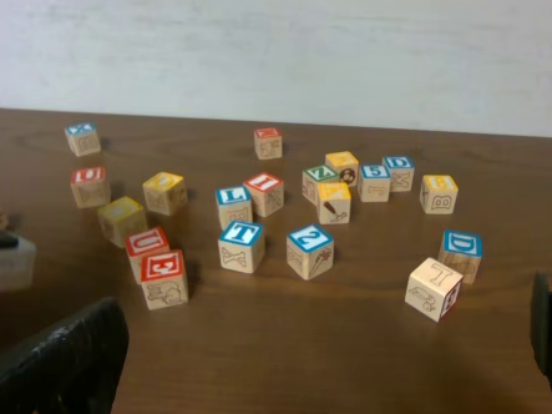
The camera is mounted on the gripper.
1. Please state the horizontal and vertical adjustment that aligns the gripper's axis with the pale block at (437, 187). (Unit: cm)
11.4 cm to the right, 10.2 cm down
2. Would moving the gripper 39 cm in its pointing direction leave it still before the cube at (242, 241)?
No
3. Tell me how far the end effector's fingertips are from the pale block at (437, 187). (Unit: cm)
About 34.5 cm
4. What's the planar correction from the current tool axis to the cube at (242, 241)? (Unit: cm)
6.9 cm to the left, 10.6 cm down
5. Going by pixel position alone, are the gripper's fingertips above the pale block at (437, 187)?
No
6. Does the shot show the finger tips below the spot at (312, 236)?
Yes
